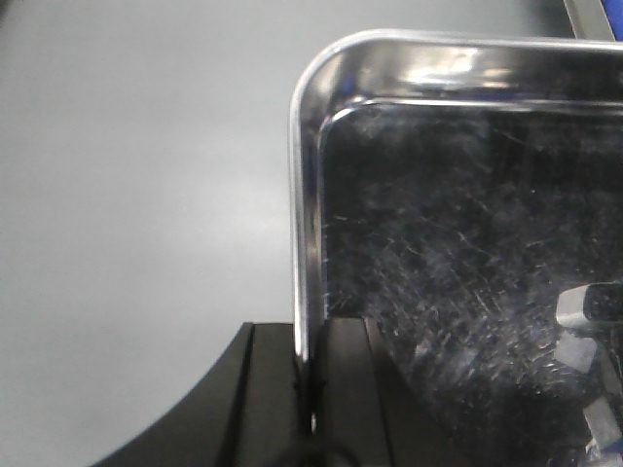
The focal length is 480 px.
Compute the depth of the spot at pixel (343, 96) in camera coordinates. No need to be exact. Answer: 160 mm.
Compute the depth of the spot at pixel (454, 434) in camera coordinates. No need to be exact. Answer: 149 mm.
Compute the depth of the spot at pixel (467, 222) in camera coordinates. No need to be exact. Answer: 158 mm.
